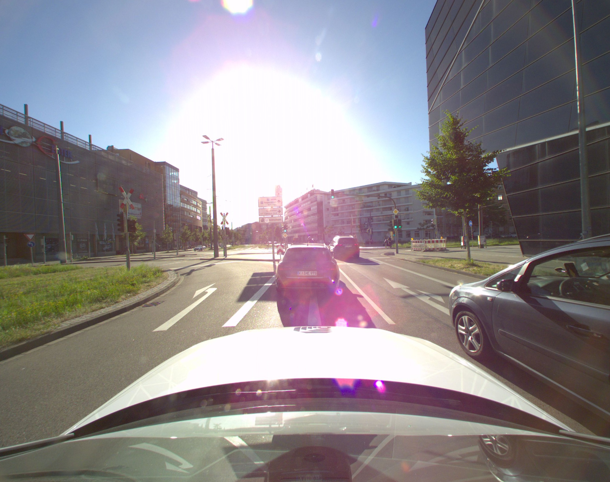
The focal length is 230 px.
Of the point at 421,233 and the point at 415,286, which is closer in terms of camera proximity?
the point at 415,286

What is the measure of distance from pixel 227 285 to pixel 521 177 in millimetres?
16251

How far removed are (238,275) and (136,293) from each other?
392cm

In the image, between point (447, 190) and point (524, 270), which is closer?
point (524, 270)

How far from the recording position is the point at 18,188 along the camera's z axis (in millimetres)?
36063

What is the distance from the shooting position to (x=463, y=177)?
11529 mm

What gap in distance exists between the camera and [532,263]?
222cm

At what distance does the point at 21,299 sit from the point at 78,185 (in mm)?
63196

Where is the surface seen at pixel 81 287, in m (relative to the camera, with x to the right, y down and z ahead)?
(-7.81, 1.64, 7.84)

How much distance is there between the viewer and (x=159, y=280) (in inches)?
372

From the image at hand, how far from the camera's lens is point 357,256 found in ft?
57.7

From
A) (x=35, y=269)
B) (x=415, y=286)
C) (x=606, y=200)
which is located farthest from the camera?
(x=35, y=269)

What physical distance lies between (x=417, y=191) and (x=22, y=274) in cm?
2396

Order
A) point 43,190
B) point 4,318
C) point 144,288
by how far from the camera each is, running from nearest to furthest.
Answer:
point 4,318 → point 144,288 → point 43,190

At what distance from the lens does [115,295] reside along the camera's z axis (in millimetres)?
6551

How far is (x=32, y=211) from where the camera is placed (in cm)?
3731

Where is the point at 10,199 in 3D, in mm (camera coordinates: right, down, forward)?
(-45510, -5988, 34760)

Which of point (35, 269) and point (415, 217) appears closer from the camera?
point (35, 269)

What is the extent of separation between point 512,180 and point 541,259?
15203 millimetres

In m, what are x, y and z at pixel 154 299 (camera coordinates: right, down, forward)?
(-4.66, 1.78, 6.89)

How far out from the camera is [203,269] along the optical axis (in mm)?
13801

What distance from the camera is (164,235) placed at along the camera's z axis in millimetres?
59125

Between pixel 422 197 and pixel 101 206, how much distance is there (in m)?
64.3
